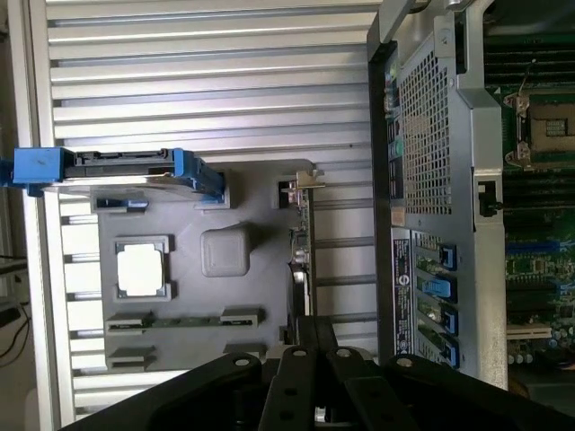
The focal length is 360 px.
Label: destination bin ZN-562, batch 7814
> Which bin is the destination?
ZN-562
> For the point at (148, 117) and the spot located at (301, 247), whose distance to the camera is larger? Tell me briefly.
The point at (148, 117).
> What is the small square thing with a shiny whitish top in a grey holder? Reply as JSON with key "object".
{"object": "CPU"}
> Between the point at (148, 117) and the spot located at (301, 247), what's the distance? Tell me briefly.
approx 21.4 cm
> what depth is the point at (471, 169) at
Tell me briefly.
I'd estimate 19.2 cm.
> what is distance of the point at (99, 270) to the camera
Tell me briefly.
36.1 cm.
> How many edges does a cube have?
12 edges
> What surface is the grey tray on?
It is on a slatted, silver metal surface.
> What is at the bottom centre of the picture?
a black robot gripper
